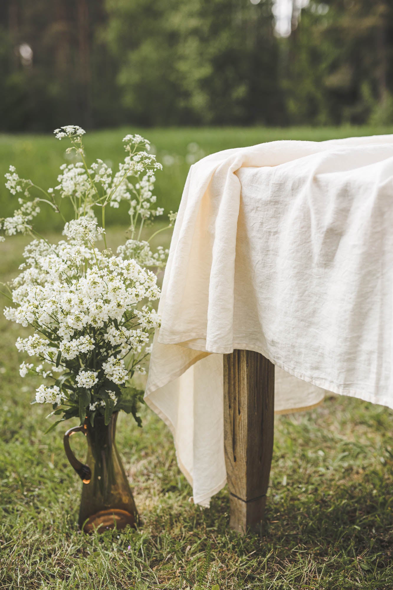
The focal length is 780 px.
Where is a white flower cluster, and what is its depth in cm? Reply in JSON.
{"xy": [82, 314], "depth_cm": 131.7}
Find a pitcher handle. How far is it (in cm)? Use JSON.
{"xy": [72, 457], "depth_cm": 147.4}
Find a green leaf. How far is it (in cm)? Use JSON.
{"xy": [83, 403], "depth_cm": 138.2}
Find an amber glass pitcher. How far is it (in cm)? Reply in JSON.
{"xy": [102, 479], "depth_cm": 149.9}
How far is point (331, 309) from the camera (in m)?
1.179
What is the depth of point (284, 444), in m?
1.861
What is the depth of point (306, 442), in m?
1.878
